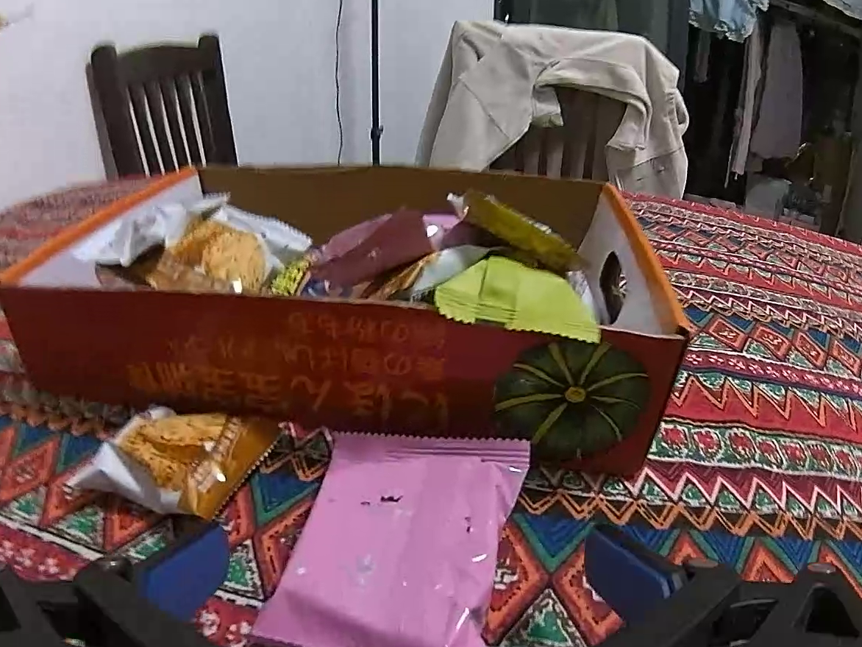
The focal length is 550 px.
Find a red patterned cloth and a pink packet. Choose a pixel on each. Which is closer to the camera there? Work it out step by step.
Red patterned cloth: at (830, 417), depth ≈ 25.0 cm
Pink packet: at (385, 587), depth ≈ 15.7 cm
Depths: 15.7 < 25.0
Closer: pink packet
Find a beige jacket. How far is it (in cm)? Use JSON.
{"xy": [499, 78], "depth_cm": 99.5}
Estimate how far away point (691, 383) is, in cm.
27.7
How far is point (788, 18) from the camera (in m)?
1.964
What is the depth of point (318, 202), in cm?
40.3
